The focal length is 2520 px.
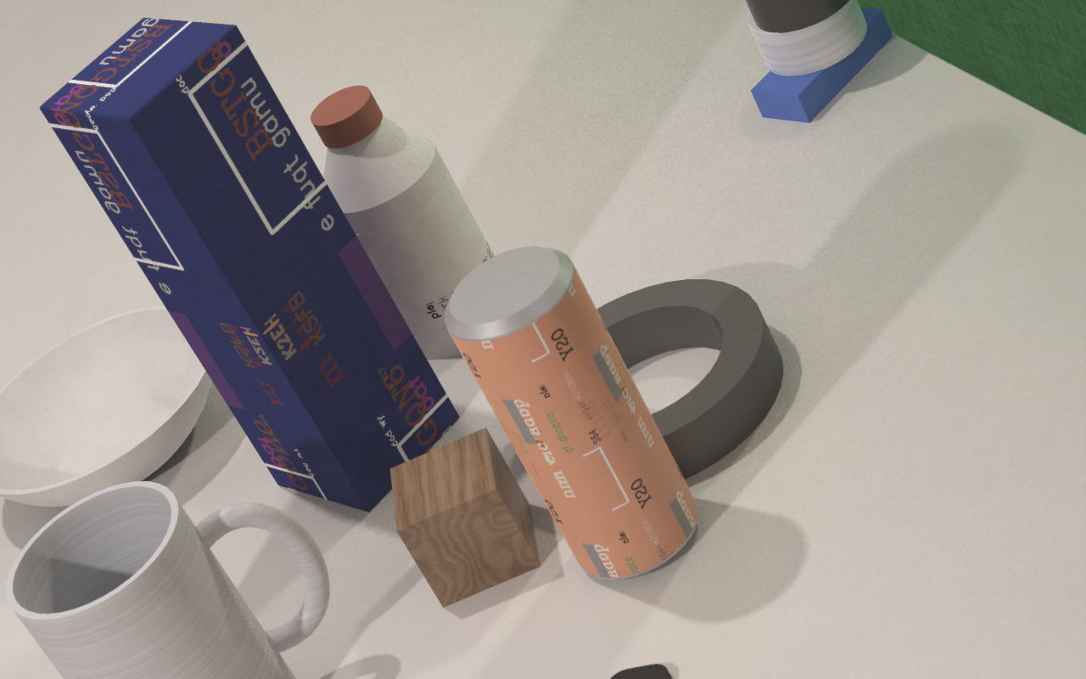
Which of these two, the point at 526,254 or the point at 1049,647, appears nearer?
the point at 1049,647

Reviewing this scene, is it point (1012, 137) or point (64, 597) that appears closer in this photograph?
point (64, 597)

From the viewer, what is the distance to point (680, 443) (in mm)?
1021

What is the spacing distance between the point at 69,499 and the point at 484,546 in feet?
0.833

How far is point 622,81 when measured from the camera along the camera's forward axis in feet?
4.331

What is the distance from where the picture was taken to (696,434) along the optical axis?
3.352 ft

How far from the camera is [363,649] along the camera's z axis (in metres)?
1.032

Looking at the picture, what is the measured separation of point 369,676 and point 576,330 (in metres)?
0.181

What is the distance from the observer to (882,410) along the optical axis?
101.2 centimetres

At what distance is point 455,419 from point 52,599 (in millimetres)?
214

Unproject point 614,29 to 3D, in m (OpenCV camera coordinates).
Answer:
(0.039, -0.169, 1.370)

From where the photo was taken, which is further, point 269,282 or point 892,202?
point 892,202

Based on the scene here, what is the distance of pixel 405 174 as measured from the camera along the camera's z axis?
3.718ft

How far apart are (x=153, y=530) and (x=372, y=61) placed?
516mm

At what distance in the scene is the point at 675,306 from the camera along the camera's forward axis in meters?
1.089

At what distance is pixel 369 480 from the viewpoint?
3.620 ft

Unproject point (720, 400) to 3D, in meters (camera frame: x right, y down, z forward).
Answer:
(0.072, 0.025, 1.021)
